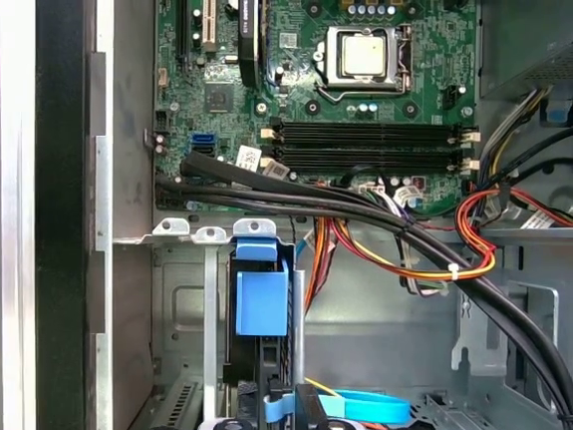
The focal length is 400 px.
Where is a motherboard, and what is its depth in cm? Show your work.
Location: (292, 90)
Opposite edges: (156, 107), (473, 107)
Apparent size = 473 - 156 = 317 px
True size ≈ 24.4 cm
Distance from the camera = focal length × true size / apparent size = 400 × 24.4 / 317 = 30.8 cm
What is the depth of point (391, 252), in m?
0.320
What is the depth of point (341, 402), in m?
0.156
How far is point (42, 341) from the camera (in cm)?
14.6
